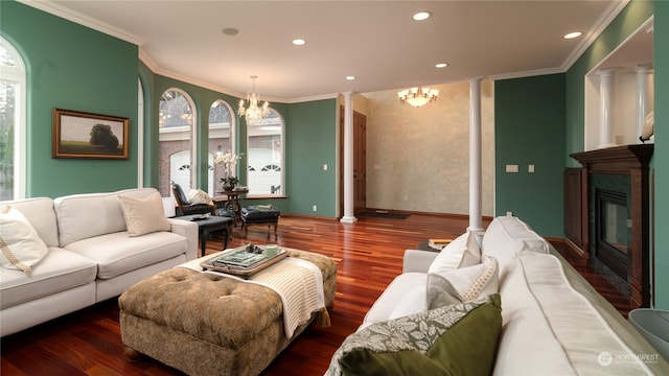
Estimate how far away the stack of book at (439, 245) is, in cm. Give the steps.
Opposite edges: (427, 241), (451, 242)
Actual size ≈ 19.0 cm
Size in the image = √((451 − 427)² + (242 − 241)²) = 24 px
Focal length ≈ 320 px
Distance from the camera = focal length × actual size / size in the image = 320 × 19.0 / 24 = 253.3 cm
